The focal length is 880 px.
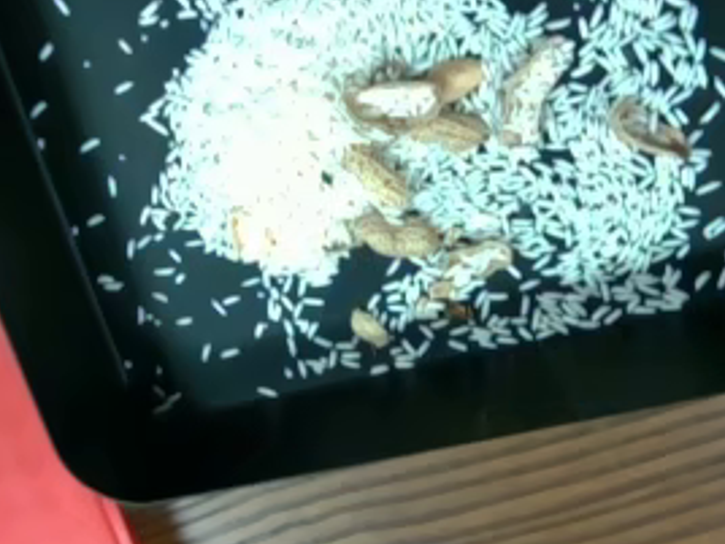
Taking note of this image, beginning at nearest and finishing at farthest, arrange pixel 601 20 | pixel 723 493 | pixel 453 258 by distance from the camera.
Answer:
1. pixel 601 20
2. pixel 453 258
3. pixel 723 493

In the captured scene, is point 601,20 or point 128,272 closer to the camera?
point 601,20

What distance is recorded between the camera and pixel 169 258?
0.28 metres

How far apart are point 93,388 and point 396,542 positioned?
11.7 centimetres

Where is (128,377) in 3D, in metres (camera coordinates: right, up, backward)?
(-0.080, -0.036, -0.295)

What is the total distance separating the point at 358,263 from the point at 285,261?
2.3cm

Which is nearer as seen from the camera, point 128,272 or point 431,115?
point 431,115

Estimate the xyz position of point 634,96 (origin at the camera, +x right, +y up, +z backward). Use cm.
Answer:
(7.6, 4.9, -25.1)

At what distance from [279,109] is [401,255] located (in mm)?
57

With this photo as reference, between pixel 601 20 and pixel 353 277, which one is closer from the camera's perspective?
pixel 601 20

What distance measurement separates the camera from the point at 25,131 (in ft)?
0.89

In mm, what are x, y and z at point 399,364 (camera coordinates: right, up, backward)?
(11, -30, -283)

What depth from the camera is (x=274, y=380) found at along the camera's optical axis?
0.951 feet

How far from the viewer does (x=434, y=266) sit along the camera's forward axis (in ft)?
0.89

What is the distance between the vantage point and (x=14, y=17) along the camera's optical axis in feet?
0.86

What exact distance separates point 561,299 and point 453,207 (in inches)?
1.74

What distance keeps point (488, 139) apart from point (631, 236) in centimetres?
5.2

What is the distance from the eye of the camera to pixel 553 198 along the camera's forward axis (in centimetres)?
26.2

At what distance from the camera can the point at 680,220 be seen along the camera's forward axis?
261 millimetres

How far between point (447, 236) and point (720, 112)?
8.3 centimetres

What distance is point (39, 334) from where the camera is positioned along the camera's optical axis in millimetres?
262

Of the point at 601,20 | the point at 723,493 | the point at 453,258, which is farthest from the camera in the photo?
the point at 723,493

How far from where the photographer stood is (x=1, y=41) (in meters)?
0.26
